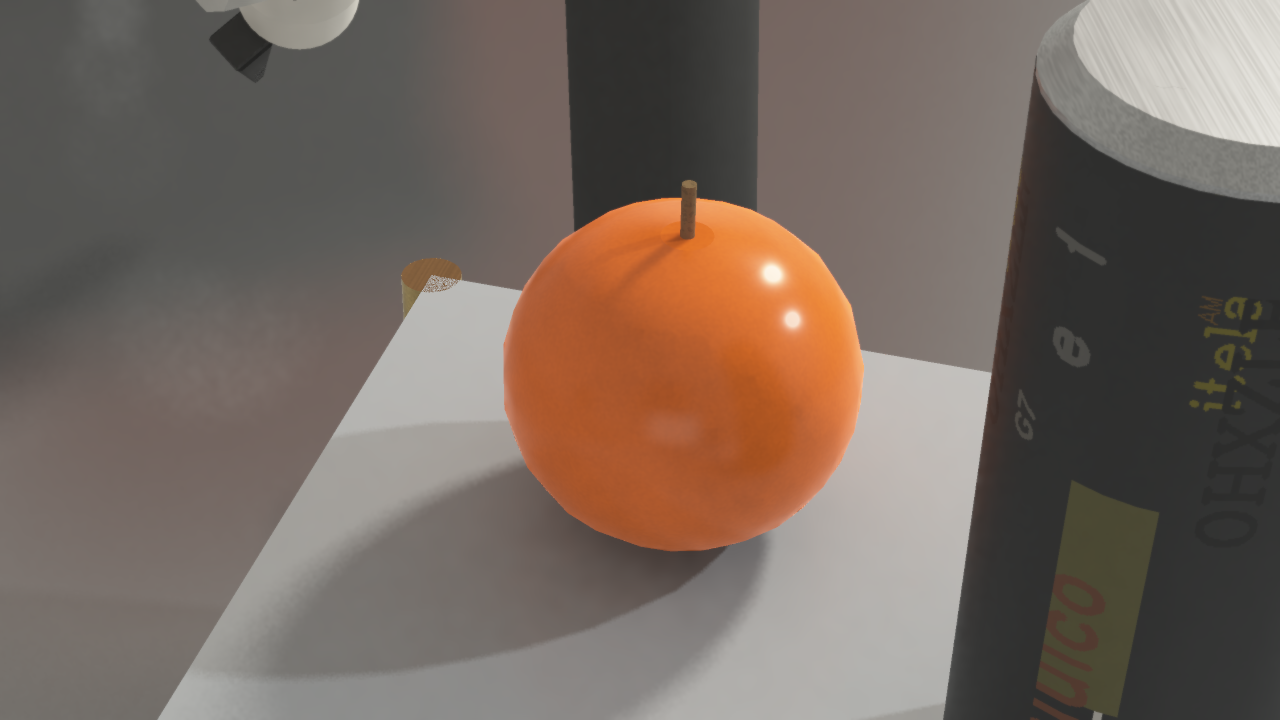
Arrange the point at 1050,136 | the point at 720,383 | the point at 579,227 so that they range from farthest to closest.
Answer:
1. the point at 579,227
2. the point at 720,383
3. the point at 1050,136

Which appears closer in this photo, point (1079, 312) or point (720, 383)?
point (1079, 312)

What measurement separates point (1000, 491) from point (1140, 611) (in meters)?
0.03

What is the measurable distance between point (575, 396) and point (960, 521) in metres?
0.08

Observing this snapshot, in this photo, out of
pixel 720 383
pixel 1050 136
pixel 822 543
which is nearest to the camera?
pixel 1050 136

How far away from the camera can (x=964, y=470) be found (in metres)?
0.42

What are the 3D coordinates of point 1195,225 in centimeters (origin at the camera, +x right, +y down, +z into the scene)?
(6.4, -1.6, 26.2)

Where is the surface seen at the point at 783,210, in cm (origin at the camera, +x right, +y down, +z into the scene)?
(8.7, -9.1, 136.8)

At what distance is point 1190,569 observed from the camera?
291mm

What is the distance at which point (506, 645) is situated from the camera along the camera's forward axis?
381 millimetres

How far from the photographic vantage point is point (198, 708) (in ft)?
1.21

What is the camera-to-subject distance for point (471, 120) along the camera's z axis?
1446mm

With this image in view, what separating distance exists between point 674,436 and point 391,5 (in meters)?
1.24

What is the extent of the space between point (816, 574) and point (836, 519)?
0.02 metres

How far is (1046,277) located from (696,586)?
129 mm

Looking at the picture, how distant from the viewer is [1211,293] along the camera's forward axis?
0.872 ft

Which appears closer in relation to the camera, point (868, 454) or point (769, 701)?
point (769, 701)

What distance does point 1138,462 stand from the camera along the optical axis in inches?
11.16

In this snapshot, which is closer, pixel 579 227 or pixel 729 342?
pixel 729 342

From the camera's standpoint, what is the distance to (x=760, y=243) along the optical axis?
0.38 m

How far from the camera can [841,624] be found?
0.39m

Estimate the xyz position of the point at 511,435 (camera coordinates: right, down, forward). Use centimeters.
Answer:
(-2.4, 1.4, 42.6)

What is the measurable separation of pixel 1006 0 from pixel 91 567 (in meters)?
0.80
